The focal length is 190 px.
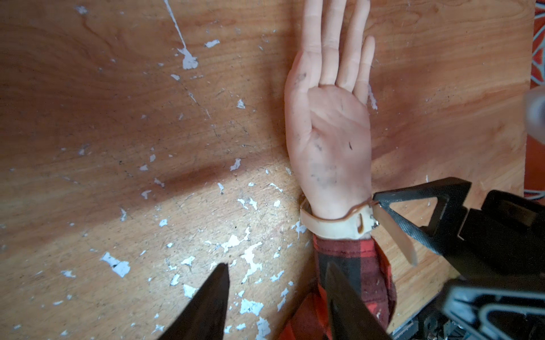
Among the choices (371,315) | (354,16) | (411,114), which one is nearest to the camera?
(371,315)

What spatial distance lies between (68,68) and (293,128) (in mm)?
139

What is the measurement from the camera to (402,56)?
20.9 cm

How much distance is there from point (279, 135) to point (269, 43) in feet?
0.22

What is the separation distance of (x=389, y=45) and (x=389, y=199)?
15.0 cm

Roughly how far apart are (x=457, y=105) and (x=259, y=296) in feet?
1.10

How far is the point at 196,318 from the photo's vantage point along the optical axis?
0.06 meters

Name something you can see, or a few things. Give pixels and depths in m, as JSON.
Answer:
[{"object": "watch", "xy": [333, 228], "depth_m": 0.158}]

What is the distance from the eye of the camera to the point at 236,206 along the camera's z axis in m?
0.16

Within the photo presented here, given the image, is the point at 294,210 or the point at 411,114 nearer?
the point at 294,210

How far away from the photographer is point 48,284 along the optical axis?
117 millimetres

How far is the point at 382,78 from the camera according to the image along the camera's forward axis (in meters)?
0.20

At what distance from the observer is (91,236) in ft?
0.40

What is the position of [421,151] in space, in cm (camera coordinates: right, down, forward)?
(18.4, -1.5, 24.2)

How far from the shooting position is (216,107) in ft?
0.47

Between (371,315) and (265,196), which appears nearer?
(371,315)

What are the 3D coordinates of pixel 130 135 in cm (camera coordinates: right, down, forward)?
(-9.5, -1.8, 12.4)

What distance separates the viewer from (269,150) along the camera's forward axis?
162mm
